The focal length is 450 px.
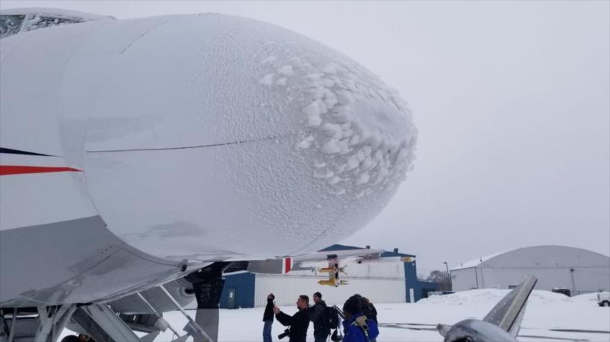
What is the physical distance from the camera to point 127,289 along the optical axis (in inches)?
131

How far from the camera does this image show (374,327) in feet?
29.1

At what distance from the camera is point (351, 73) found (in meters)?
2.22

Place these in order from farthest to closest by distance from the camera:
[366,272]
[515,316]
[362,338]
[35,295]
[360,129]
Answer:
[366,272] → [362,338] → [35,295] → [515,316] → [360,129]

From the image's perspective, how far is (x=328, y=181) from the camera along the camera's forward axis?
212cm

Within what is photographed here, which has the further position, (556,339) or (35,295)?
(556,339)

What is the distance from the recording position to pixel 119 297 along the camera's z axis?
3.55 metres

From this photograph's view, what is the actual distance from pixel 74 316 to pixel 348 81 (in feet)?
10.7

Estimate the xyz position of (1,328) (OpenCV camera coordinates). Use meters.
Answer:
(-2.65, 1.38, 3.96)

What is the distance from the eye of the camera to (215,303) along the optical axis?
196 inches

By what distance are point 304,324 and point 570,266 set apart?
4868 cm

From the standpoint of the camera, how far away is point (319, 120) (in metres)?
2.01

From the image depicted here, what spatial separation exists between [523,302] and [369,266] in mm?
41381

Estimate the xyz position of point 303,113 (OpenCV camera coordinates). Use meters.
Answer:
(0.00, -0.26, 2.03)

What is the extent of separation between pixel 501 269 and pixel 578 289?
7.37 m

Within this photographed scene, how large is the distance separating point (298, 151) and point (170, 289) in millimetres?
4406

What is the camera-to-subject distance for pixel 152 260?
114 inches

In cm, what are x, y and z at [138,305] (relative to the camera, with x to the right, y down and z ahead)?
(-197, 160, 539)

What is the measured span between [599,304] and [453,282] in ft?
87.0

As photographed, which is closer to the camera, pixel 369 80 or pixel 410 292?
pixel 369 80

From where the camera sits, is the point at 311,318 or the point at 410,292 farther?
the point at 410,292

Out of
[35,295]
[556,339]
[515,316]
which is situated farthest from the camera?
[556,339]

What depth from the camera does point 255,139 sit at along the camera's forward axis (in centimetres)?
208
